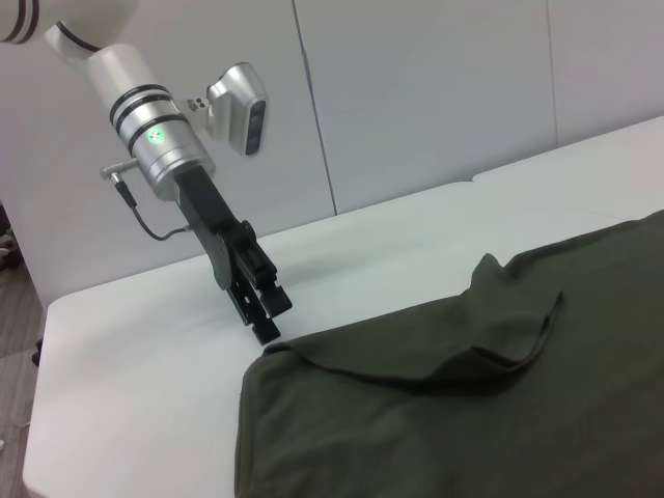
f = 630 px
(1) What is the distance between the camera and the white wall at x=414, y=93?
[A] 35 in
[B] 51 in
Solution: [A]
(2) I need to know which of the shirt at x=467, y=416 and point x=181, y=175 is farther from the camera.
[A] the shirt at x=467, y=416
[B] point x=181, y=175
Solution: [B]
(3) Please verify whether the lens is less than 8.8 in from point x=161, y=468.
[A] Yes
[B] No
Solution: [B]
(4) Tell me how far into the scene point x=295, y=104 sits, measured from the camera.
[A] 33 in
[B] 72 in
Solution: [A]
(5) how far away is point x=319, y=277 from the camera in this shot
[A] 14 in
[B] 27 in
Solution: [B]
(6) Estimate the distance from the camera to point x=23, y=390.
[A] 74 in
[B] 44 in
Solution: [A]
(7) Say the depth of point x=349, y=293.
[A] 24 in
[B] 36 in
Solution: [A]
